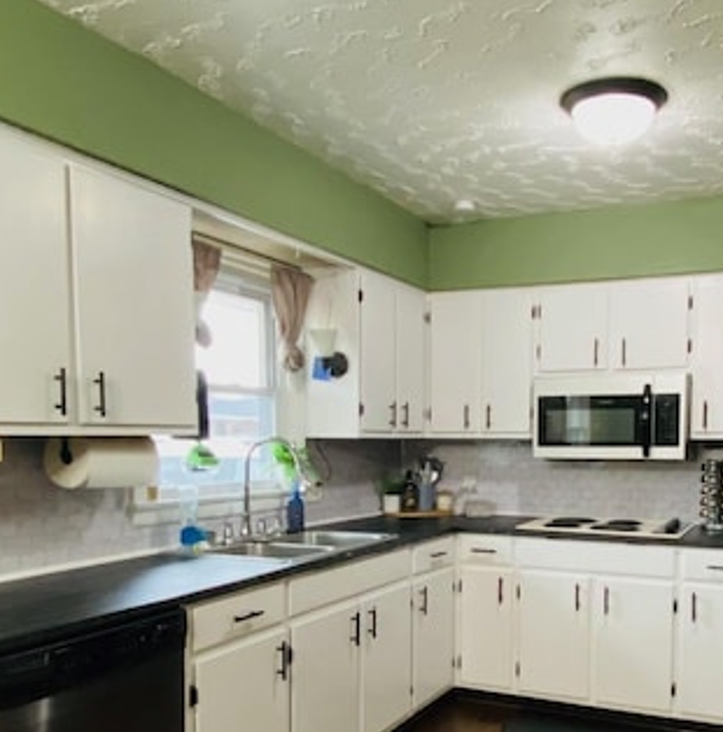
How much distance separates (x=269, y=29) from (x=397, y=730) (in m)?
2.79

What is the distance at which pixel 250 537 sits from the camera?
3.43m

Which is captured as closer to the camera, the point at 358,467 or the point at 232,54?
the point at 232,54

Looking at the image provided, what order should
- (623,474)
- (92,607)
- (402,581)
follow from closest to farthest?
(92,607)
(402,581)
(623,474)

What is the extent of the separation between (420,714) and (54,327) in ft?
7.95

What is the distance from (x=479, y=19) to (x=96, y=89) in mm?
1128

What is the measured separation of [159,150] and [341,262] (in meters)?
1.19

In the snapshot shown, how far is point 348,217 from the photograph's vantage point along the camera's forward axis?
382 centimetres

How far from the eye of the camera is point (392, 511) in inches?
174

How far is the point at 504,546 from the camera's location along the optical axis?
3747mm

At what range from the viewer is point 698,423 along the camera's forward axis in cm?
370

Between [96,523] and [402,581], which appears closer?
[96,523]

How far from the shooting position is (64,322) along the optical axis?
2.42 meters

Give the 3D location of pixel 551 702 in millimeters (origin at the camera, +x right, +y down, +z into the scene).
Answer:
(929, 1649, 3602)

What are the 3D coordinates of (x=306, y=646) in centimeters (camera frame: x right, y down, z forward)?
(-19, 101, 275)

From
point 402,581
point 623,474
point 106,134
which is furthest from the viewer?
point 623,474

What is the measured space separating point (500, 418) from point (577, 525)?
0.74 metres

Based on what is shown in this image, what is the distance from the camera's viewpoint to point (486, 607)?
3756 mm

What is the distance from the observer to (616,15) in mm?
2286

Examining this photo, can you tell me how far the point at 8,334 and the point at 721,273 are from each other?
3.07m

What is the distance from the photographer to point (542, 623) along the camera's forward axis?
3594 mm

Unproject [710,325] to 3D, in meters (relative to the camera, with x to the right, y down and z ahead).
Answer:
(1.69, -0.19, 3.74)

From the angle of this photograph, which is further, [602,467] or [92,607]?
[602,467]
